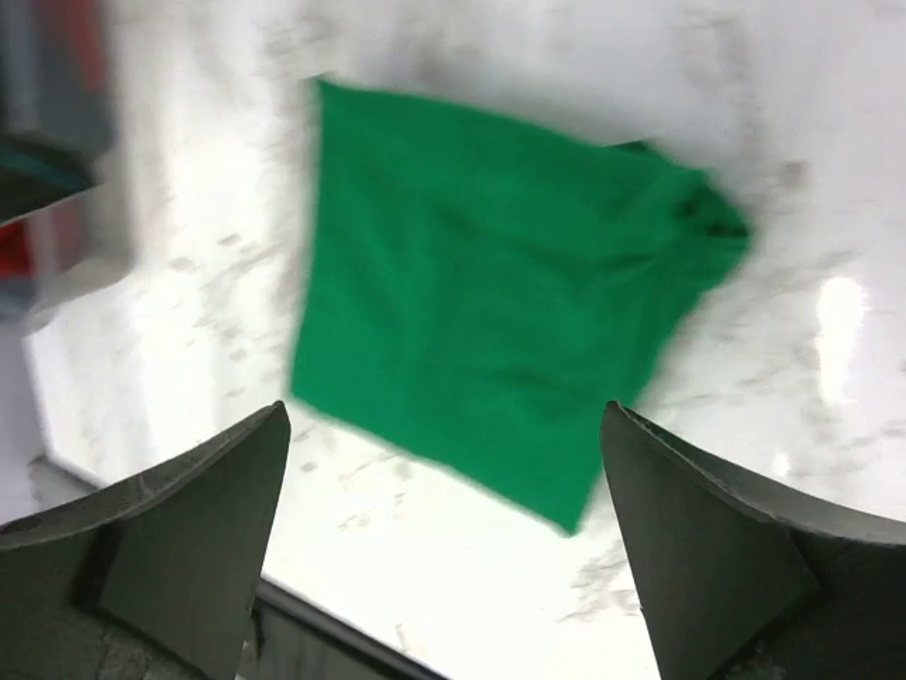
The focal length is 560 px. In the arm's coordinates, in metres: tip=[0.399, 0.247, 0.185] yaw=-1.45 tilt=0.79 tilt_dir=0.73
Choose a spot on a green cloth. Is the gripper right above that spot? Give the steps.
Green cloth: pixel (507, 268)
Spot straight below the gripper: (585, 328)
Gap right in the image ≈ -0.040 m
Gap up in the image ≈ 0.025 m
Image right, in the arm's axes = (cos(yaw), sin(yaw)) = (cos(-1.45), sin(-1.45)) = (0.121, -0.993)
Image up, in the arm's axes = (-sin(yaw), cos(yaw)) = (0.993, 0.121)
Move = gap right * image right + gap up * image up = -0.040 * (0.121, -0.993) + 0.025 * (0.993, 0.121) = (0.020, 0.043) m
New position = tip + move = (0.399, 0.247) + (0.020, 0.043) = (0.419, 0.290) m
Length of the move = sqrt(0.020^2 + 0.043^2) = 0.047 m
Lined up (within 0.02 m)? 0.047 >= 0.02, so no
